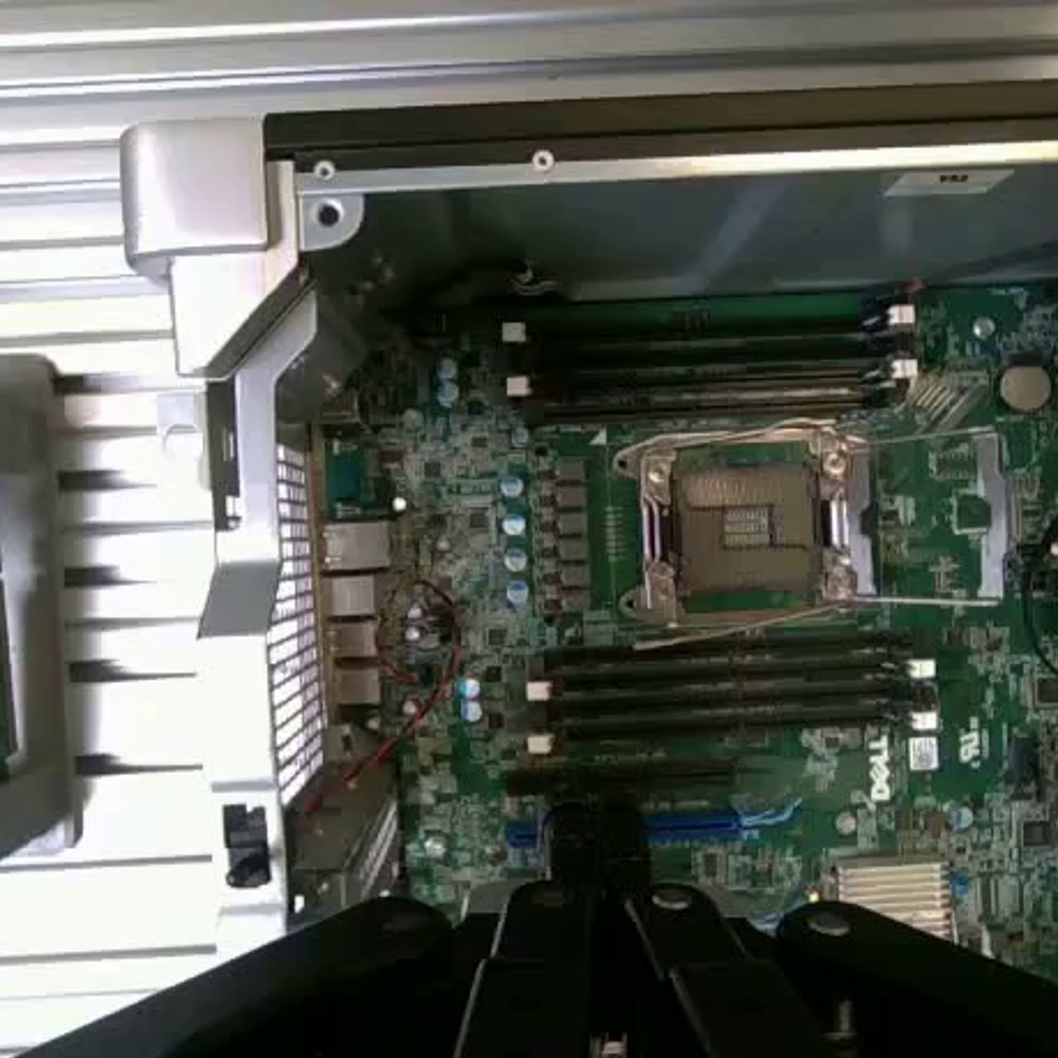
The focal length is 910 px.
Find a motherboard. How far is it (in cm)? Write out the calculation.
Pixel: (676, 554)
Opposite edges: (701, 301), (717, 886)
Size in pixels = sqrt((717 - 701)**2 + (886 - 301)**2) = 585 px
True size ~ 23.5 cm
Depth = focal length * true size / size in pixels = 910 * 23.5 / 585 = 36.6 cm
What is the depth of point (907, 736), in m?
0.365
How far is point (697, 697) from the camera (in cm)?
36.2
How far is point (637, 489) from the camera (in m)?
0.361
